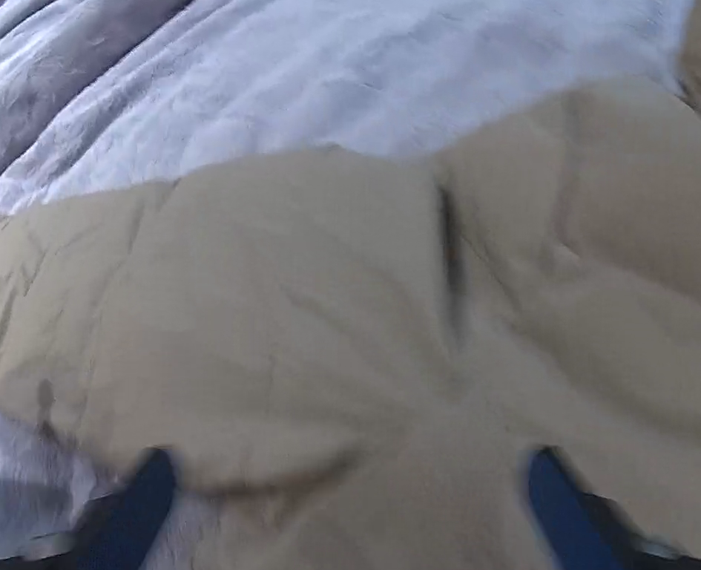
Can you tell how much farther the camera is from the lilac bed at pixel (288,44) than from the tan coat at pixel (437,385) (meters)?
about 0.181 metres

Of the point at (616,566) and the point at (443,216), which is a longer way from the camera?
the point at (443,216)

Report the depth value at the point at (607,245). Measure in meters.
about 0.137 metres

